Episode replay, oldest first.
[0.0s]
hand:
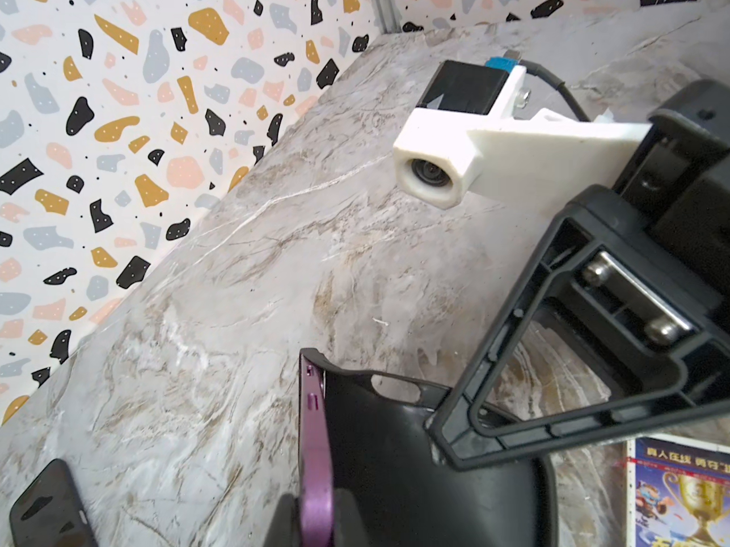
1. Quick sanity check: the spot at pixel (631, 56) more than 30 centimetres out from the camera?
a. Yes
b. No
a
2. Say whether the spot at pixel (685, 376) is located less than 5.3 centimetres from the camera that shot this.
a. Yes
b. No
b
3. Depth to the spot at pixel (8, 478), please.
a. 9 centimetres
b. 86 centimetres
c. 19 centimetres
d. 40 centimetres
d
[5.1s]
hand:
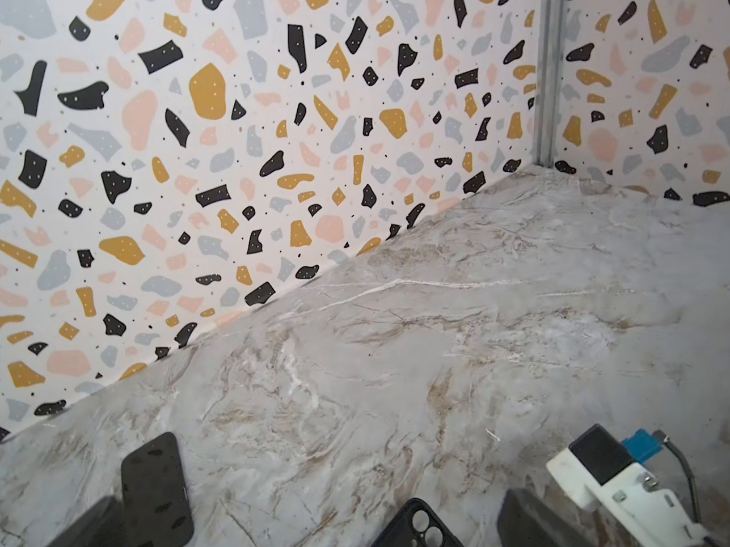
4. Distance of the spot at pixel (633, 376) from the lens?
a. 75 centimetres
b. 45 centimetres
b
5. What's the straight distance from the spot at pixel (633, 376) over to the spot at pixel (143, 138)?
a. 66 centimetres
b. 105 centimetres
a
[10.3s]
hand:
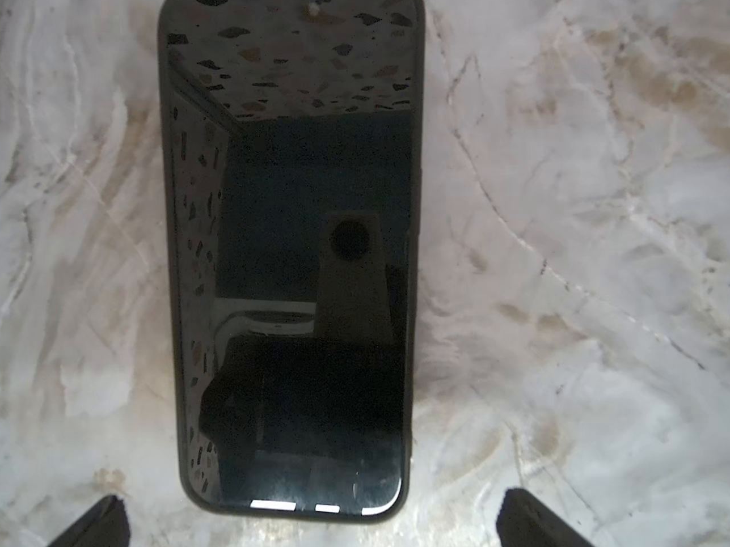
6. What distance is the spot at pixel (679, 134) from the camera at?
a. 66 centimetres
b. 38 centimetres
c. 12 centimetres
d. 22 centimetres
c
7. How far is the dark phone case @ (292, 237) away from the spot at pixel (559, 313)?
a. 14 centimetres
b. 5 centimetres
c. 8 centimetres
c
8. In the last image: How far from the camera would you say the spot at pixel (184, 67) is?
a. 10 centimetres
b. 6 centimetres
a
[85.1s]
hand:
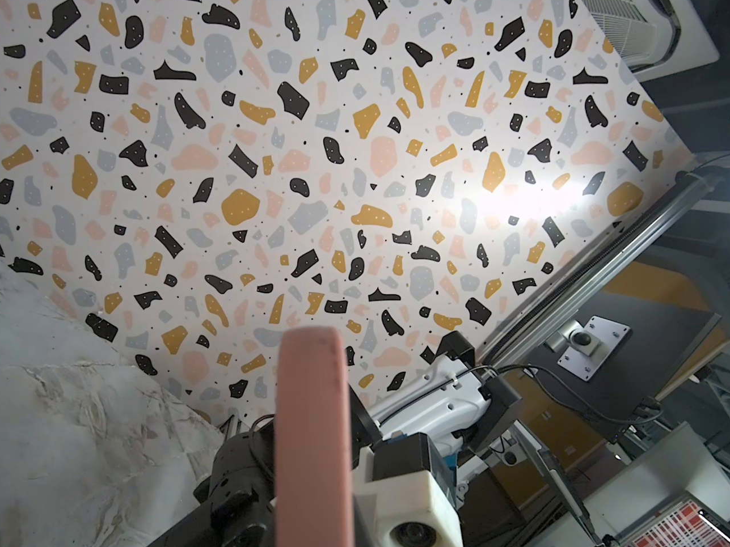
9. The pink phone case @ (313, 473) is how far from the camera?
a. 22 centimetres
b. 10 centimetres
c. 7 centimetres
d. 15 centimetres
c
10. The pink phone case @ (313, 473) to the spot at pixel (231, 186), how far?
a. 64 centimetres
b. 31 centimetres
a
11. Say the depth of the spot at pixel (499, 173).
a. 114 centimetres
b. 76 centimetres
b
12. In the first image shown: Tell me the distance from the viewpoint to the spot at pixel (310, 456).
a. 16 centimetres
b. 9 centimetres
b
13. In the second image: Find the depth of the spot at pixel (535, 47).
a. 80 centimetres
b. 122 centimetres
a
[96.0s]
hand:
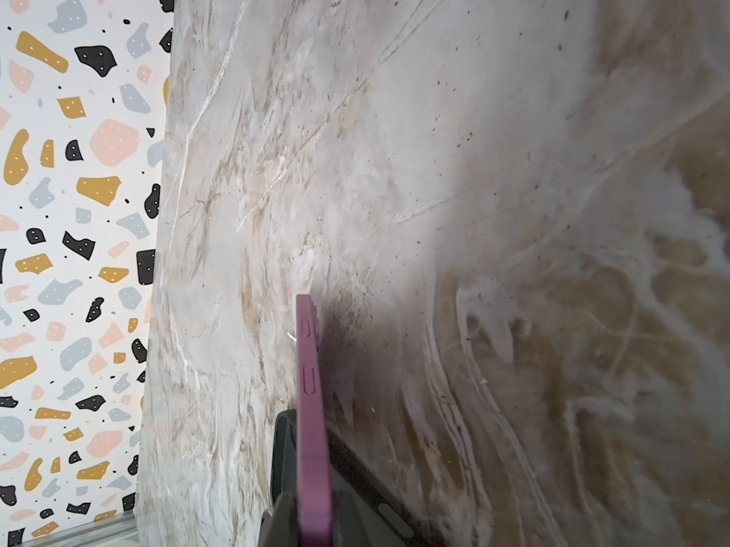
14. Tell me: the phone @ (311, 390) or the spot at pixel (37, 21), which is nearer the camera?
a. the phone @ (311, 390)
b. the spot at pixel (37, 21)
a
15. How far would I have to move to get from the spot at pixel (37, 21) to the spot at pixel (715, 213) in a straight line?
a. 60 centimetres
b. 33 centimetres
a
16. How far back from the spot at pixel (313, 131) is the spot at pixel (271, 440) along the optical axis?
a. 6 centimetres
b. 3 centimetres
b
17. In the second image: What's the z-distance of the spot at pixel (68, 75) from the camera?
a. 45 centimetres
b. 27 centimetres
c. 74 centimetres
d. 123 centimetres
a
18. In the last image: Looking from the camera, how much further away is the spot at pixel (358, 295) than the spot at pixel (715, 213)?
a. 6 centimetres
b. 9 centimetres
b
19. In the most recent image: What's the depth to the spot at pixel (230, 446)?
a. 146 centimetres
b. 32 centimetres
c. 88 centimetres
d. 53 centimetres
b
